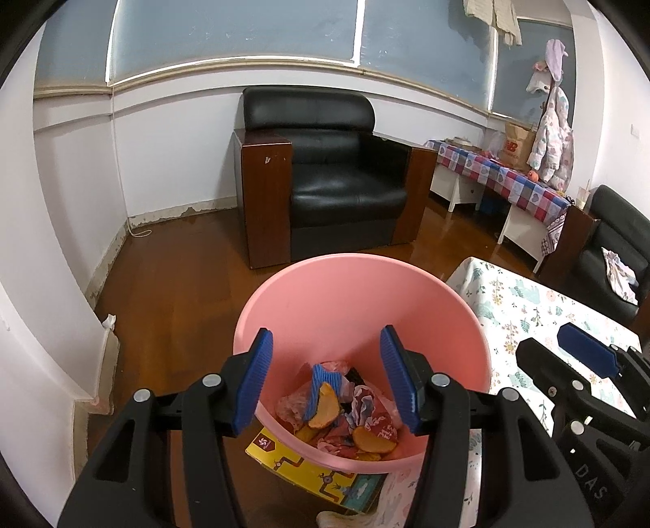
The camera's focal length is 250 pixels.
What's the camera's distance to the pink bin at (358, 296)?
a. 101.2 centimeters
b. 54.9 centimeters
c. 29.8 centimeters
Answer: c
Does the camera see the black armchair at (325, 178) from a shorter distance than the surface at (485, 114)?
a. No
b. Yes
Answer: b
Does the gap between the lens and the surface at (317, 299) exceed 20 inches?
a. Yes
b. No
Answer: b
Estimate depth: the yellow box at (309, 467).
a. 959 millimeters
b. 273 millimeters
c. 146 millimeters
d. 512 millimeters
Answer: b
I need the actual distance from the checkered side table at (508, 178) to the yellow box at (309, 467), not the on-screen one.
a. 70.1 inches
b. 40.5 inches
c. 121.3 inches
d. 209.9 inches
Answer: a
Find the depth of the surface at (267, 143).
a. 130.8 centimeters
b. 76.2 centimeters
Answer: b
